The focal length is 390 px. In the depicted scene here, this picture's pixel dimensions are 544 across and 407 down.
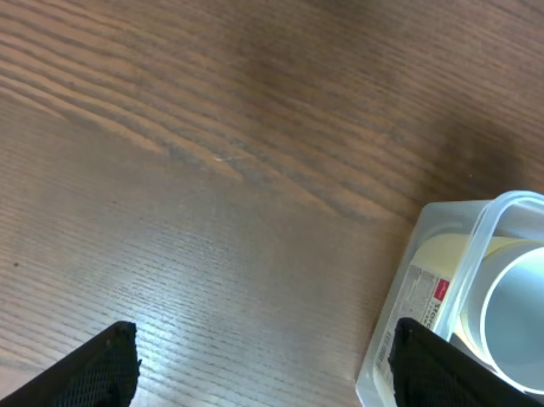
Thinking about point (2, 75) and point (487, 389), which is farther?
point (2, 75)

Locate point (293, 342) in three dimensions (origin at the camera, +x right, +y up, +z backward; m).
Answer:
(0.016, -0.108, -0.299)

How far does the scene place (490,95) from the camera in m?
0.307

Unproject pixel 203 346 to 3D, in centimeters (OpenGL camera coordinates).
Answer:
(-5.3, -10.9, -29.2)

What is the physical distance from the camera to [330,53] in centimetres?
29.2

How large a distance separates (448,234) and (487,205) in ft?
0.126

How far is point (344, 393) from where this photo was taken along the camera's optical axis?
30.6 cm

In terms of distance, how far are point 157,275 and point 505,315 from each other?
0.241 metres

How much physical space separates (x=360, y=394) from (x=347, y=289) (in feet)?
0.274

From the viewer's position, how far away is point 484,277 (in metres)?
0.205

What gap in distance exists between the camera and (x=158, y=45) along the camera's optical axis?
278 millimetres

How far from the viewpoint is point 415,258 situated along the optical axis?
0.281 meters

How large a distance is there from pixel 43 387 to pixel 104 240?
0.747 feet

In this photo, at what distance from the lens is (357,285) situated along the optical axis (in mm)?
302

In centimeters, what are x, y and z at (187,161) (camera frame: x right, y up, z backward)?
(-6.3, 3.1, -28.4)

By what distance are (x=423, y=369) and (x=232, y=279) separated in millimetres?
220

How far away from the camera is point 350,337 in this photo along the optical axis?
11.96 inches

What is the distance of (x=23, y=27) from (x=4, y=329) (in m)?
0.222

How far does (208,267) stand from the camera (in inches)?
11.39

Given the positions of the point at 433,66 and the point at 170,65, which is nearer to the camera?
the point at 170,65
